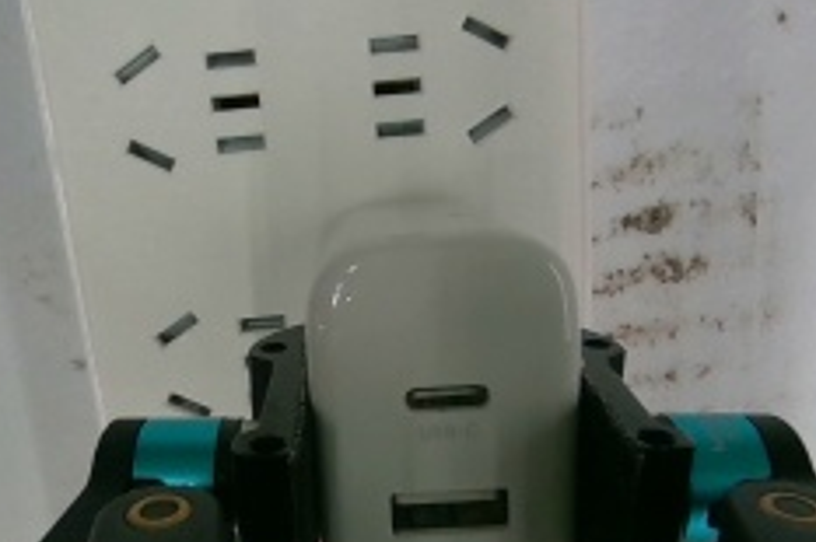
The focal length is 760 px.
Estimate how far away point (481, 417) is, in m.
0.08
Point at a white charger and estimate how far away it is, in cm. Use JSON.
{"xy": [443, 449], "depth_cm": 8.4}
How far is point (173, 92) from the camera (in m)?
0.12
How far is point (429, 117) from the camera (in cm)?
12.0
